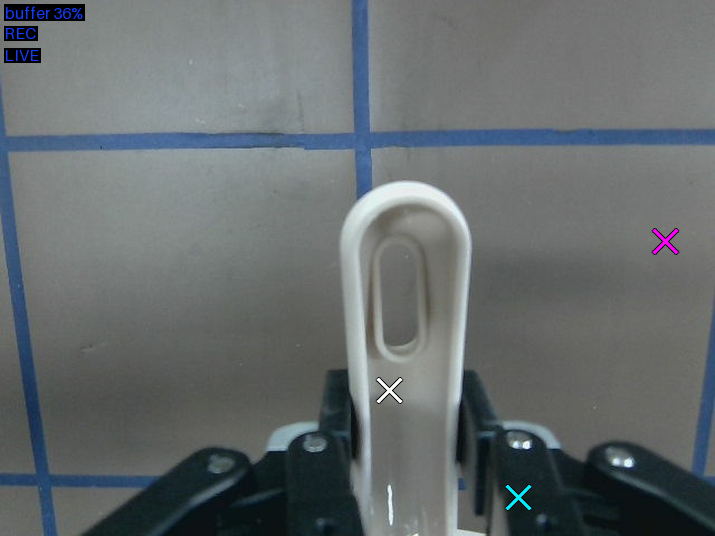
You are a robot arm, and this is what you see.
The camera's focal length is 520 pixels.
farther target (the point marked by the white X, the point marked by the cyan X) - The point marked by the white X.
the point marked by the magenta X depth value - 13.4 in.
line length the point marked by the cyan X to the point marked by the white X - 2.7 in.
